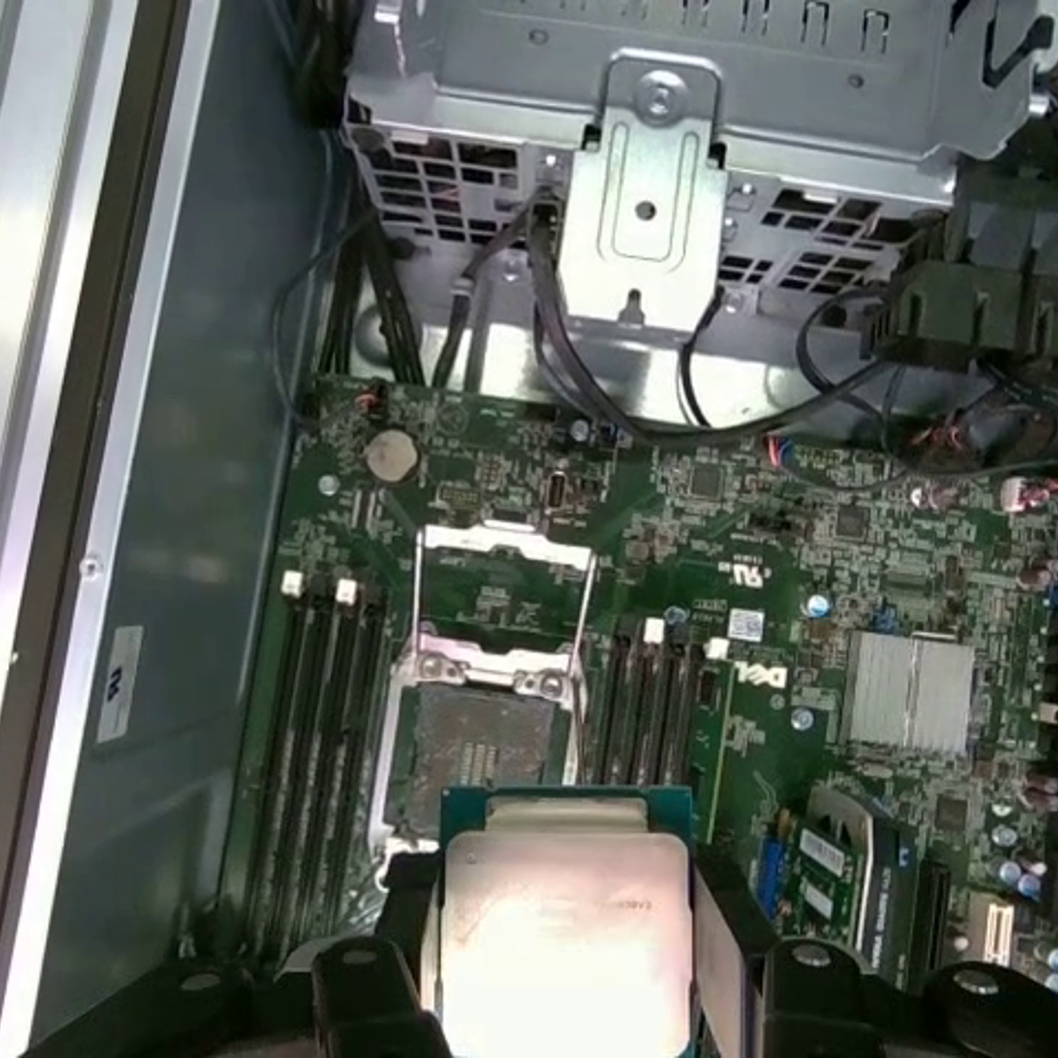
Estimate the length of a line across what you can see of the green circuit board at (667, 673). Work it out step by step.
True size ≈ 30.0 cm
Edge pixels: (257, 665), (1035, 681)
Size in pixels = √((1035 - 257)² + (681 - 665)²) = 778 px
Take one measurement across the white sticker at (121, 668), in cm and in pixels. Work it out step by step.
True size ≈ 3.0 cm
Edge pixels: (110, 739), (129, 626)
Size in pixels = √((129 - 110)² + (739 - 626)²) = 115 px
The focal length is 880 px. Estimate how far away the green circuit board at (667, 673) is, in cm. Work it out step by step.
Distance from the camera = focal length × true size / size in pixels = 880 × 30.0 / 778 = 33.9 cm
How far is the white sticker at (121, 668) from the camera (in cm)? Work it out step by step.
Distance from the camera = focal length × true size / size in pixels = 880 × 3.0 / 115 = 23.0 cm
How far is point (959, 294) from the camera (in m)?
0.270
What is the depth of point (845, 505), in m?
0.341
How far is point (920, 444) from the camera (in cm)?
34.1
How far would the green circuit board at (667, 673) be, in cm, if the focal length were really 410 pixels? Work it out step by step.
Distance from the camera = focal length × true size / size in pixels = 410 × 30.0 / 778 = 15.8 cm
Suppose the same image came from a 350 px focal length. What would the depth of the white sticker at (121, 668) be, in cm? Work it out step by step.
Distance from the camera = focal length × true size / size in pixels = 350 × 3.0 / 115 = 9.1 cm
